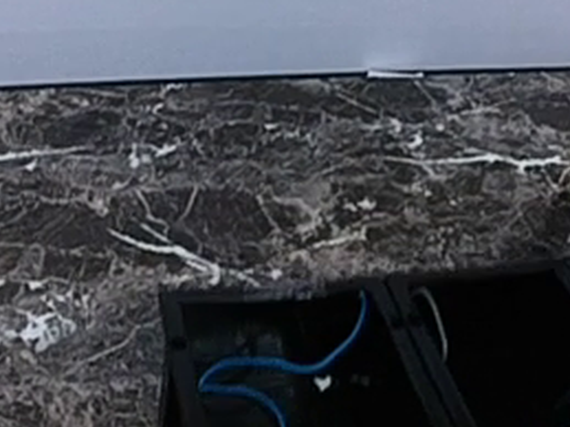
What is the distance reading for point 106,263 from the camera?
0.480 metres

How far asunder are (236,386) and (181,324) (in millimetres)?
54

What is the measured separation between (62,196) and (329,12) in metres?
0.319

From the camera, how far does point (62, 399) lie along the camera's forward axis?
0.399m

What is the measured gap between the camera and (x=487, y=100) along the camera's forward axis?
2.396ft

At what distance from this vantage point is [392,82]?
28.22 inches

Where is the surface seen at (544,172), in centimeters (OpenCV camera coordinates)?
(23.3, -3.4, 65.1)

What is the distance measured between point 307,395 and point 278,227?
15.9 centimetres

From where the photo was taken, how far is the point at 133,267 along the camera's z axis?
1.579 ft

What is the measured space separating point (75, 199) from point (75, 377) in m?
0.147

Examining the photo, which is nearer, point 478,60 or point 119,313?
point 119,313

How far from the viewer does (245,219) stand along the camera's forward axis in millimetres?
535

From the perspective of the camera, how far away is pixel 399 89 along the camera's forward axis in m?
0.709

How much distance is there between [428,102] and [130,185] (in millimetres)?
309

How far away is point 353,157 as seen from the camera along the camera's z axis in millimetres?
615

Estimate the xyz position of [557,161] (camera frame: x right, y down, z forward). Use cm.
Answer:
(25.2, -4.5, 66.6)

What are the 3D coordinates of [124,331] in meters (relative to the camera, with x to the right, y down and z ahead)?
(-0.096, 0.070, 0.442)

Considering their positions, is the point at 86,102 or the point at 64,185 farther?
the point at 86,102

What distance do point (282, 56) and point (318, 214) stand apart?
8.50 inches

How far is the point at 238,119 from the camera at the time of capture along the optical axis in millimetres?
620

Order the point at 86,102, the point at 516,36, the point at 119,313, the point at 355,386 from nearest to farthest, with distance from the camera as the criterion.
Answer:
the point at 355,386 → the point at 119,313 → the point at 86,102 → the point at 516,36

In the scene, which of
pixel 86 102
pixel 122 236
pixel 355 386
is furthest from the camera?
pixel 86 102

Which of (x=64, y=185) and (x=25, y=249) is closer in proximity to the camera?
(x=25, y=249)
